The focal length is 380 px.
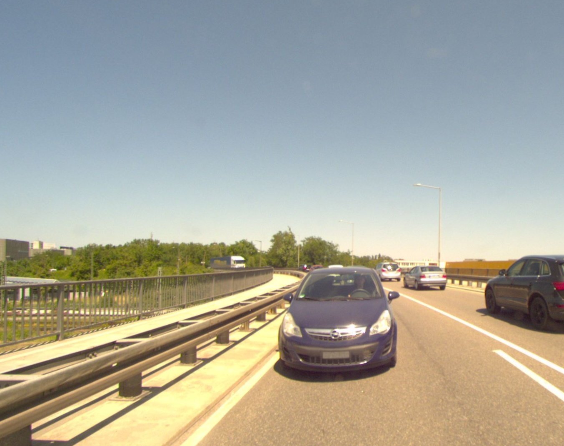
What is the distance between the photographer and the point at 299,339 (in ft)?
16.0

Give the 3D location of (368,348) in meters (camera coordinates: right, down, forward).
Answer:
(1.15, 1.66, 4.78)

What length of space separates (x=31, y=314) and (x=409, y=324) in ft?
25.1

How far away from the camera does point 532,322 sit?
8.36m

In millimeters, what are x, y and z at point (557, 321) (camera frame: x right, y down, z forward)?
(5290, 1857, 6136)

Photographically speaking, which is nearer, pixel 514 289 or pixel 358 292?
pixel 358 292

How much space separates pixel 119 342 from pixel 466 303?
11.2 meters

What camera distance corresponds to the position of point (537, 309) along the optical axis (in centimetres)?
682

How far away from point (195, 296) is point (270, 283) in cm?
1540

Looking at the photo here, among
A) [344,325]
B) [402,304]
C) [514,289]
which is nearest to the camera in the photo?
[344,325]

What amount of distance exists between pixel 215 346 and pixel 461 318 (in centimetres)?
680

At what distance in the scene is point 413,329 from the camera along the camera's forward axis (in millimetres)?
8716

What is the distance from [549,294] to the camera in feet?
21.3

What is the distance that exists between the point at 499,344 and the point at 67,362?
7.31m

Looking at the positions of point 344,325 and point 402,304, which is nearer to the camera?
point 344,325

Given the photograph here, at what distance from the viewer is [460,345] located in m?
6.60

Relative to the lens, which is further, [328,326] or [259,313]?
[259,313]

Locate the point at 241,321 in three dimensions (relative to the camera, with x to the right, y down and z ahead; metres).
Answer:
(-0.64, 1.74, 6.96)

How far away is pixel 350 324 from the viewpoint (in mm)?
4954

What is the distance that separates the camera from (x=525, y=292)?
7426mm

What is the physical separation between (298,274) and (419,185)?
54.4ft

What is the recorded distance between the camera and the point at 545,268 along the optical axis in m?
7.19

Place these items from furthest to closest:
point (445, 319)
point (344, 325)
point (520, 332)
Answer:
point (445, 319) → point (520, 332) → point (344, 325)
